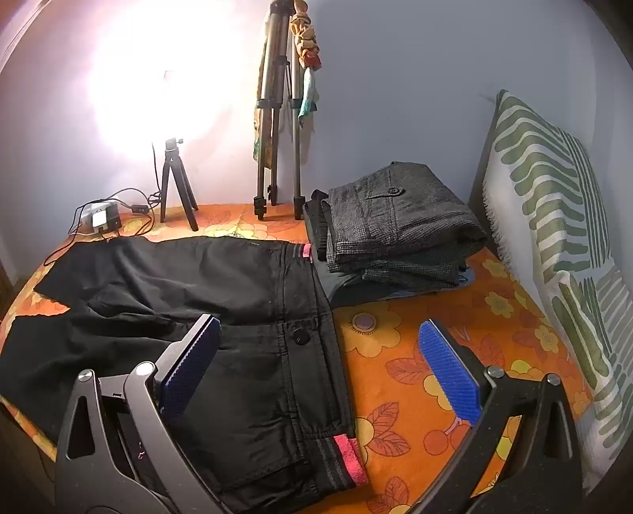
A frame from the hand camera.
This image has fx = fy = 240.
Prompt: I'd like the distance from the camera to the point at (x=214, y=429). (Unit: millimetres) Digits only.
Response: 167

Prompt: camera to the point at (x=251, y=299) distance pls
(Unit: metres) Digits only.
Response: 0.309

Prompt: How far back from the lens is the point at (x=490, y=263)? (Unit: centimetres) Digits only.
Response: 45.6

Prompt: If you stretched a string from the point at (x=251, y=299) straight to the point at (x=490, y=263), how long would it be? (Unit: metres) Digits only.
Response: 0.503

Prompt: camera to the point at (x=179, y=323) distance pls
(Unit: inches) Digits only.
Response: 10.6

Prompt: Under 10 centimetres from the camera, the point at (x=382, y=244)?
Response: No.

